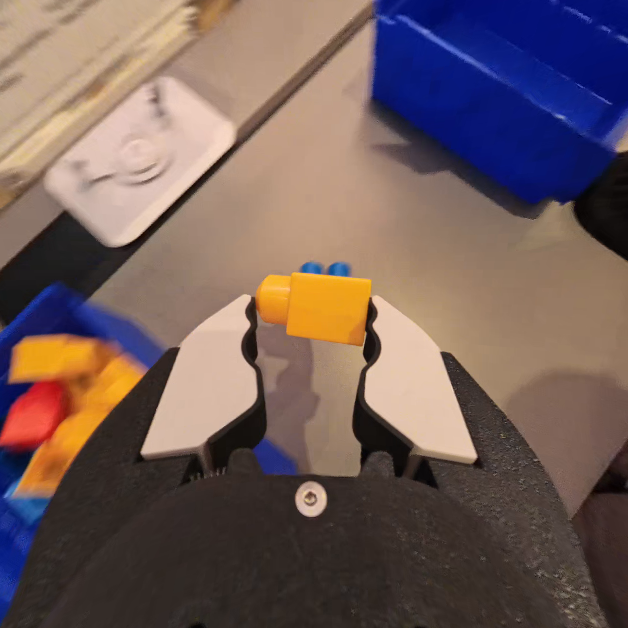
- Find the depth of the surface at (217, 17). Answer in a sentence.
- The surface at (217, 17) is at a depth of 24.5 cm.
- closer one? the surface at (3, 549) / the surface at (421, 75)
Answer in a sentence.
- Out of the surface at (3, 549) and the surface at (421, 75), closest to the camera is the surface at (3, 549).
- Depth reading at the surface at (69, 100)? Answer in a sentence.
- From the lens, the surface at (69, 100) is about 20.9 cm away.
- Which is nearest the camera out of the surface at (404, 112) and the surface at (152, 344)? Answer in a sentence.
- Comparing the surface at (404, 112) with the surface at (152, 344), the nearer to the camera is the surface at (152, 344).
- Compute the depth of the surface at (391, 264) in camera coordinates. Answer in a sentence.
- The camera is separated from the surface at (391, 264) by 32.7 cm.
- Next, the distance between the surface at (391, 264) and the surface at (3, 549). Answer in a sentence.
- Taking depth into account, the surface at (391, 264) and the surface at (3, 549) are 46.4 cm apart.
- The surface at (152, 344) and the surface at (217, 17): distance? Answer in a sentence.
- From the surface at (152, 344) to the surface at (217, 17) it is 32.5 cm.
